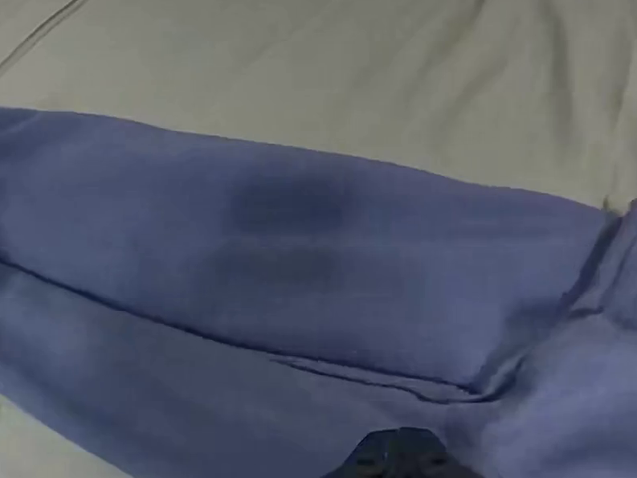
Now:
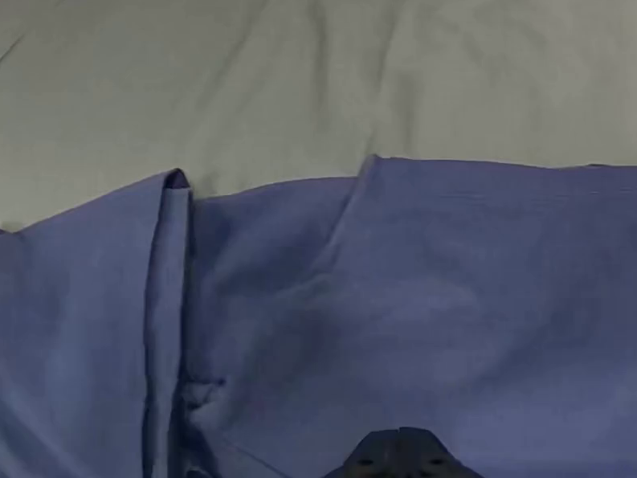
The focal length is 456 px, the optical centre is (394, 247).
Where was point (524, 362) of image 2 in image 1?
out of view
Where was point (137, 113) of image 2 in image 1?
[347, 51]
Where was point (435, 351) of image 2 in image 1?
out of view
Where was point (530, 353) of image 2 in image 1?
out of view
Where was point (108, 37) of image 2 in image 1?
out of view
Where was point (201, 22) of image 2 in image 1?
out of view
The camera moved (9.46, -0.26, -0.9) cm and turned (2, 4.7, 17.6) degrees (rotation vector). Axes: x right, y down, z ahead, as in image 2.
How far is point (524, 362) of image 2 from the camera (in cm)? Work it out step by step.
In image 1: out of view, so can't triangulate
Depth ≈ 17.2 cm
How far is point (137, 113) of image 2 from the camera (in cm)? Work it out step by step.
In image 1: (347, 51)
Lens distortion: too large to triangulate
Depth ≈ 28.2 cm
